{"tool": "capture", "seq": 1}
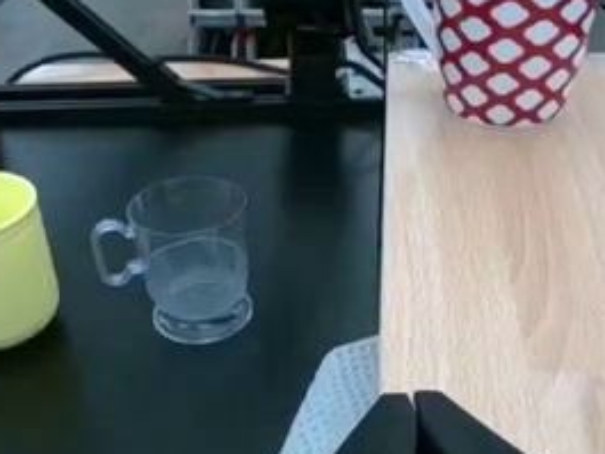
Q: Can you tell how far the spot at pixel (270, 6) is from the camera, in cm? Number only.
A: 71.9
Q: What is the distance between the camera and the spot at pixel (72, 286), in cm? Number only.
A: 53.5
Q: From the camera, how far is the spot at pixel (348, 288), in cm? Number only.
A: 51.4
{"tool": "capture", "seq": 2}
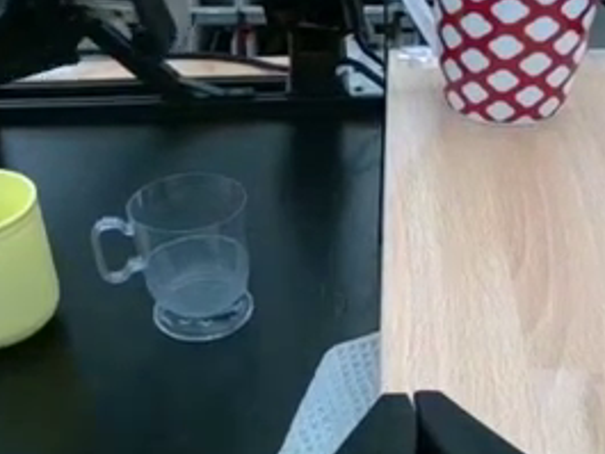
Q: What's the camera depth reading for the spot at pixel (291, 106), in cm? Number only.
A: 76.1
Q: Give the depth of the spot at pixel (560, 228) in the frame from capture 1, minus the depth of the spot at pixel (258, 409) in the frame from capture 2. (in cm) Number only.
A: -11.8
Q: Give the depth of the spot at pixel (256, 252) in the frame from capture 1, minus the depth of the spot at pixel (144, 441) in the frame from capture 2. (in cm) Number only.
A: 15.9
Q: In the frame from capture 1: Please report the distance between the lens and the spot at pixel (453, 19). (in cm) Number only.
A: 36.5
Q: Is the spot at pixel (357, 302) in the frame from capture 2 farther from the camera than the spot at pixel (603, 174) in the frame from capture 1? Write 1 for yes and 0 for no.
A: 1
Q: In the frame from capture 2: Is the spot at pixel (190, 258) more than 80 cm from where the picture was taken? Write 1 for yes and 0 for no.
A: 0
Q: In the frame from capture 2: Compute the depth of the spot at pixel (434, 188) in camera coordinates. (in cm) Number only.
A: 32.9
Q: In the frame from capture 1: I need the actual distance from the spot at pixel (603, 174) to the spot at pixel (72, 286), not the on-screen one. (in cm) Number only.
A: 37.0
